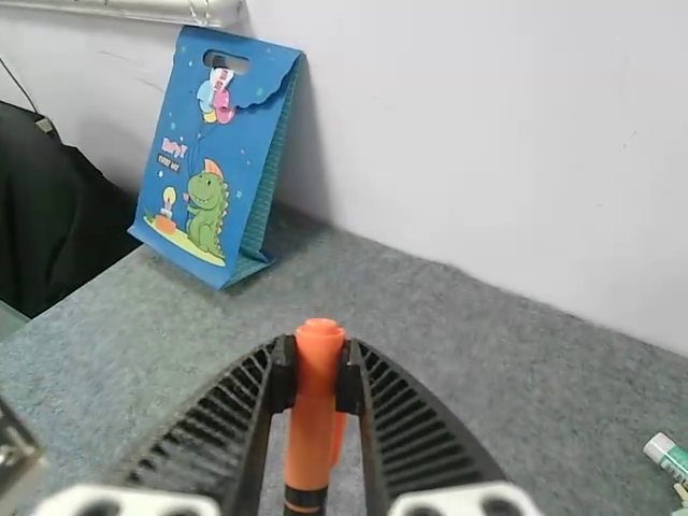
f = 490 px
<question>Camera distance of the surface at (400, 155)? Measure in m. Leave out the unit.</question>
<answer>0.496</answer>
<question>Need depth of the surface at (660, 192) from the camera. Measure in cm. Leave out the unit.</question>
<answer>36.7</answer>
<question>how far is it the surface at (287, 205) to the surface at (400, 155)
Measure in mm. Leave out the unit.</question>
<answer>218</answer>
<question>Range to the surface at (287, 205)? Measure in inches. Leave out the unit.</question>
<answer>26.2</answer>
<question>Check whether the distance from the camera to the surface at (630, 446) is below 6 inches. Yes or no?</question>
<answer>No.</answer>
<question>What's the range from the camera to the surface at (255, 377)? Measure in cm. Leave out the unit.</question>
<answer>11.6</answer>
